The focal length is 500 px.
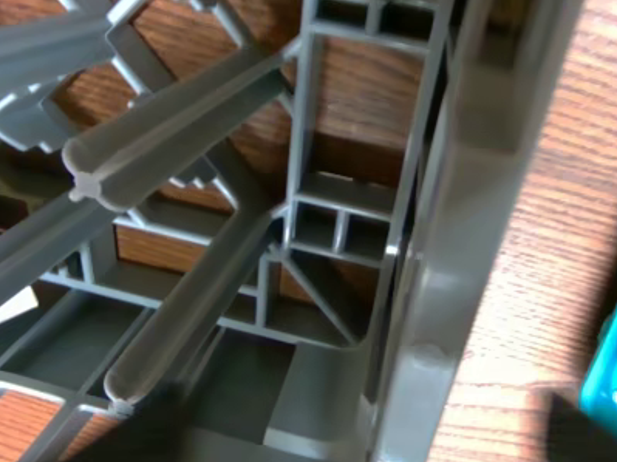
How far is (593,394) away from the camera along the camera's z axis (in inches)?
6.92

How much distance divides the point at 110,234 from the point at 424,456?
0.166 m

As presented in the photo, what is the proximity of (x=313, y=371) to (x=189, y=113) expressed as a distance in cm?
11.5

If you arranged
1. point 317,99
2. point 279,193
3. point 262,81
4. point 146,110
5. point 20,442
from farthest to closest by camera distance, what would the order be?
point 20,442 → point 279,193 → point 317,99 → point 262,81 → point 146,110

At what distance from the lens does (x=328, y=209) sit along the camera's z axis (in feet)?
0.575

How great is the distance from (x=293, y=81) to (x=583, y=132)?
0.292 feet

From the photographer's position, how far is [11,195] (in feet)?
0.645

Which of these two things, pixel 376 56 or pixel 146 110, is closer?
pixel 146 110

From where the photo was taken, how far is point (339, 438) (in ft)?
0.550

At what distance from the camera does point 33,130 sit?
0.175m

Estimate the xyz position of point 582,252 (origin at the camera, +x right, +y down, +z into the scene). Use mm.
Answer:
(94, 7, 163)

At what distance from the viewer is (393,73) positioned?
149mm

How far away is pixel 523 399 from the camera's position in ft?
0.672

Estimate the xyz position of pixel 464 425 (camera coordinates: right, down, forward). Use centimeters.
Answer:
(7.2, 8.9, 22.3)

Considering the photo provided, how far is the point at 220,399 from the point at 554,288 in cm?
12.6

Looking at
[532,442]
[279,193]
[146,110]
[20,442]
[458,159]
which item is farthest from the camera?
[20,442]

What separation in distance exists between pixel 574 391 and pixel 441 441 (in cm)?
6.7

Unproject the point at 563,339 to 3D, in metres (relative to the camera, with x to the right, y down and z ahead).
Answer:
(0.098, 0.042, 0.183)

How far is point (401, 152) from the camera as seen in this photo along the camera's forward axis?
0.162 metres

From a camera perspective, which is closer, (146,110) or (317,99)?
(146,110)

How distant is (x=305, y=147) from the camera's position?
0.527 feet

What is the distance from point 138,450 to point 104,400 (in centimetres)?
11.3

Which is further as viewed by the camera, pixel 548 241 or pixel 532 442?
pixel 532 442
